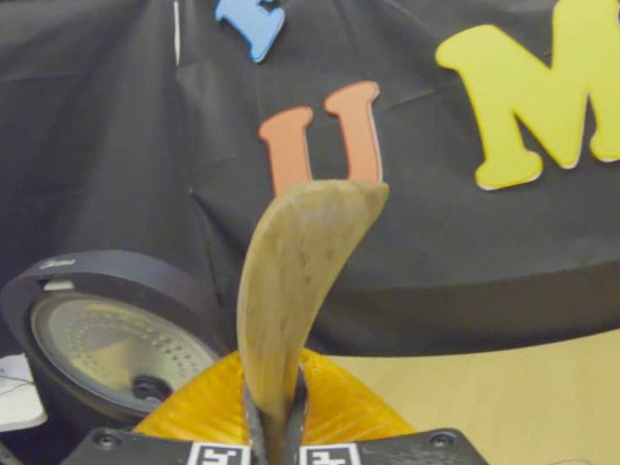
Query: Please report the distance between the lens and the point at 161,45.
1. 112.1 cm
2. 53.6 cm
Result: 1
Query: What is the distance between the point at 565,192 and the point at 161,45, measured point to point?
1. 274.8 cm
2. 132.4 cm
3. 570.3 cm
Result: 2
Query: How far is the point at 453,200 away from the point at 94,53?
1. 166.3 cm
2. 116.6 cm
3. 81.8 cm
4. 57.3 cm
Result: 2
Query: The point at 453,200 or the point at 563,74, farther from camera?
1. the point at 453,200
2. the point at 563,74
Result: 1
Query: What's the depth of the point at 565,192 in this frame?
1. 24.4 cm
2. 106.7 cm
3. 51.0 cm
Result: 3
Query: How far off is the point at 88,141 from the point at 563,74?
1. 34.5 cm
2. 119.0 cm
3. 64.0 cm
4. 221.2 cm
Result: 2
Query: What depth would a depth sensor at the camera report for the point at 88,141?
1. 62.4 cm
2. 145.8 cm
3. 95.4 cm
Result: 3
